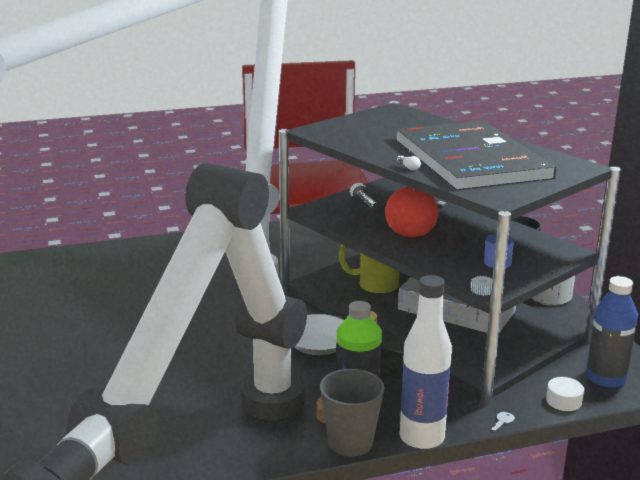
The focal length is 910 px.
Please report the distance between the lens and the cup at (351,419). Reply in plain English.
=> I'd say 1.14 m.
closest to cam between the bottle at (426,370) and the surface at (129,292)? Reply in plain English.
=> The bottle at (426,370) is closest.
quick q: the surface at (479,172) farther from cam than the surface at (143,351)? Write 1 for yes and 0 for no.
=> 1
